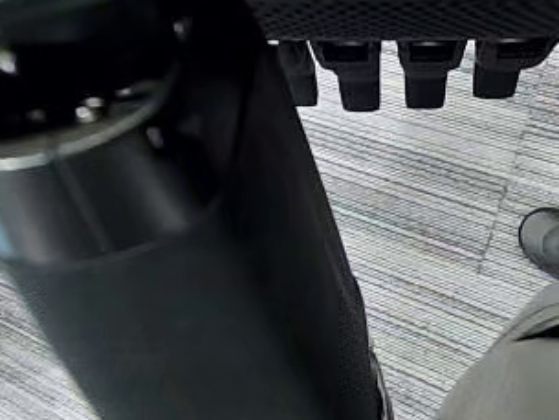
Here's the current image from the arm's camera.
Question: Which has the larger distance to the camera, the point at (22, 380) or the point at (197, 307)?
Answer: The point at (22, 380), by depth.

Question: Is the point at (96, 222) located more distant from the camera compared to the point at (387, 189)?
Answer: Nope

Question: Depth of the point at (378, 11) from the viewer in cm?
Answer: 7.4 cm.

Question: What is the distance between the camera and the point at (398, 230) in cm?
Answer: 62.3 cm from the camera.

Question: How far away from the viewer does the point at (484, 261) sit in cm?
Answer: Approximately 57.4 cm.

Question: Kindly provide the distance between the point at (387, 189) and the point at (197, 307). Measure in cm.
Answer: Approximately 58.6 cm.

